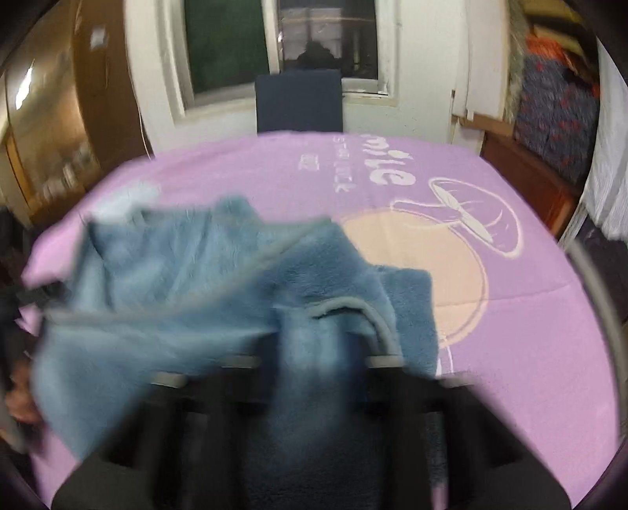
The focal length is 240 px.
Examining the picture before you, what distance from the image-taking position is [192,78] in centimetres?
97.5

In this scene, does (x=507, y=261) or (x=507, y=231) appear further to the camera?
(x=507, y=231)

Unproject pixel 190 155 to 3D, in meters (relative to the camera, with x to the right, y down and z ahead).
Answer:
(-0.242, -0.203, 0.412)

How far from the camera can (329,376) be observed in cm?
9.9

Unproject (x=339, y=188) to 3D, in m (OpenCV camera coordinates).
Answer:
(0.035, -0.084, 0.286)

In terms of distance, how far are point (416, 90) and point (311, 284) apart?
1180 mm

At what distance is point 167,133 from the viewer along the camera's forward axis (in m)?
1.08

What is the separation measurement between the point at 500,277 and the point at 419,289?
0.363 ft

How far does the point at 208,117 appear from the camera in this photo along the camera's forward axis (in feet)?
3.42

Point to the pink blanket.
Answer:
(530, 334)

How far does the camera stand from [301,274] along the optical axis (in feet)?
0.42

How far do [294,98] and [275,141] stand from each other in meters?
0.69

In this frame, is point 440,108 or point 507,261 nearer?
point 507,261

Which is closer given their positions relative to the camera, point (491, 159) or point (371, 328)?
point (371, 328)

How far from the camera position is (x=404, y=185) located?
0.947 feet

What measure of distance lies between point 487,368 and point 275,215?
240 millimetres

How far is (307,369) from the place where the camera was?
0.10m

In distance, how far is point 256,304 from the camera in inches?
4.94

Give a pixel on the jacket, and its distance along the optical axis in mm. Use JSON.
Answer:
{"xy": [196, 294], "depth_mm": 132}
